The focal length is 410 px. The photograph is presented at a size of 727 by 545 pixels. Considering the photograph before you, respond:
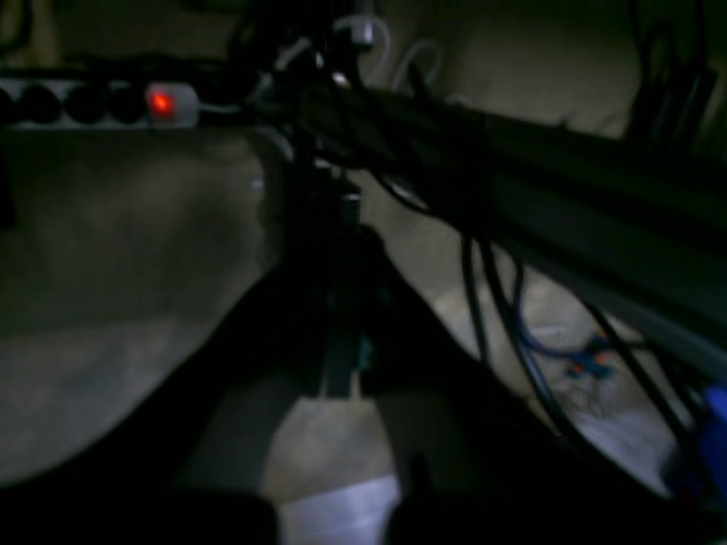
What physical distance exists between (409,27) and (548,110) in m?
0.319

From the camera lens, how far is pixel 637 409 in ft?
4.746

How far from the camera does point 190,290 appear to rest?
663 millimetres

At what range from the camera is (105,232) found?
572 mm

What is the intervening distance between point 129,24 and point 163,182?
7.64 inches

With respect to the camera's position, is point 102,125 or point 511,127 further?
point 102,125

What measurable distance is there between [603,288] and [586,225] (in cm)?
2.9

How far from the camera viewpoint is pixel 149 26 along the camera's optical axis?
477 millimetres

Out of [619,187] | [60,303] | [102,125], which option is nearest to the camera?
[619,187]

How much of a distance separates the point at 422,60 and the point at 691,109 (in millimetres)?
605

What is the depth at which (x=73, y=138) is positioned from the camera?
19.80 inches

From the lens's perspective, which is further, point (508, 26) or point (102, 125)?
point (508, 26)

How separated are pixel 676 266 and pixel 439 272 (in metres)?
0.693

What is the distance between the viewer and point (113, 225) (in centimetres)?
57.2

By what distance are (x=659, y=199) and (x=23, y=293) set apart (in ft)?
2.413

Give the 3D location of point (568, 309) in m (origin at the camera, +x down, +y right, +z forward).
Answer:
(0.095, 0.522, 1.096)

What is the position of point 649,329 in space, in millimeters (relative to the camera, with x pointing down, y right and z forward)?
(23, 113, 172)

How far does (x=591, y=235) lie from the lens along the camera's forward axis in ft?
0.619

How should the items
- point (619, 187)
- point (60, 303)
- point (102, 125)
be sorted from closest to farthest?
point (619, 187)
point (102, 125)
point (60, 303)

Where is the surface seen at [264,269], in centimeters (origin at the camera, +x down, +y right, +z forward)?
(-0.4, -17.1, 69.6)

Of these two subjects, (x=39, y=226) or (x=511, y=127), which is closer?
(x=511, y=127)

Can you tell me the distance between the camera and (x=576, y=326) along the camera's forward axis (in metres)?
1.145

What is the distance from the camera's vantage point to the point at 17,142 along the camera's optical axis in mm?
480
